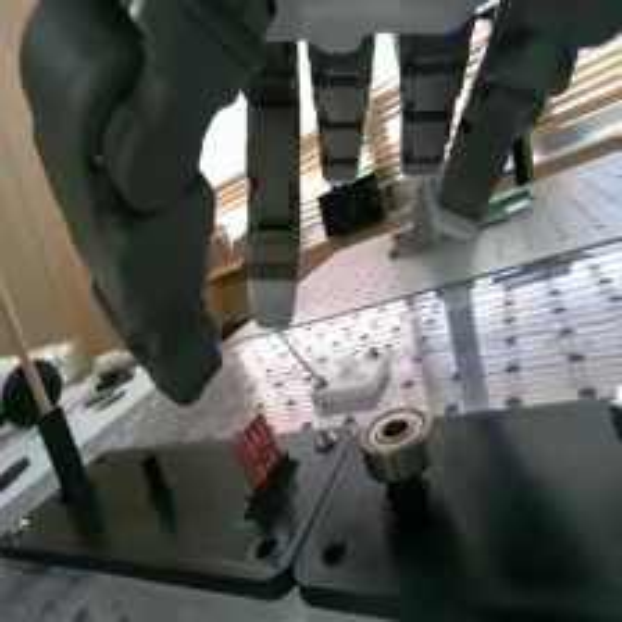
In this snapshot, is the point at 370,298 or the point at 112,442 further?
the point at 370,298

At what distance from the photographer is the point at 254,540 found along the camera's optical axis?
13.3 cm

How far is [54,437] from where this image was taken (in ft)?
0.709

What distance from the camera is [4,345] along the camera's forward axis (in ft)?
6.799

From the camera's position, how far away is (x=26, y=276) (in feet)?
7.320

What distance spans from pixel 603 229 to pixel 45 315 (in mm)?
2733

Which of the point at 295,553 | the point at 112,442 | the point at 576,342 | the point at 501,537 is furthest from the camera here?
the point at 112,442

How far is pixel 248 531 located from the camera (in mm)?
138

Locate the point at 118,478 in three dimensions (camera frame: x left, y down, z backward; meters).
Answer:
(0.115, 0.074, -0.220)

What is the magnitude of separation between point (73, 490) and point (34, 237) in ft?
8.700

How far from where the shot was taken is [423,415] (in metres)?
0.125

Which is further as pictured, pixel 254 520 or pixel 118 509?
pixel 118 509

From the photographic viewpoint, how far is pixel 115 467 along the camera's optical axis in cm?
23.5

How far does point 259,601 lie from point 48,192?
295.9 centimetres

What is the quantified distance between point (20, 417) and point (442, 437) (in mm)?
902

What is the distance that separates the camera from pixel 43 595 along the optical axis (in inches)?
6.54

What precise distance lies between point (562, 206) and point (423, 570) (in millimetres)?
405

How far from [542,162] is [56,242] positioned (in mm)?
2933

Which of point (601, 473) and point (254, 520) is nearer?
point (601, 473)

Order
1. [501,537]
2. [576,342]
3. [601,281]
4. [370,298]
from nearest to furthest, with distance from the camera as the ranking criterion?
[501,537]
[576,342]
[601,281]
[370,298]

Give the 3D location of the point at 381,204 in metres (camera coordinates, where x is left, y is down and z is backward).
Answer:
(-0.437, -0.523, -2.493)

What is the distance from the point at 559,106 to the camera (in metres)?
2.023

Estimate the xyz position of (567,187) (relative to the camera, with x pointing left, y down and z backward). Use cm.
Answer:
(-31.6, -11.6, -47.2)
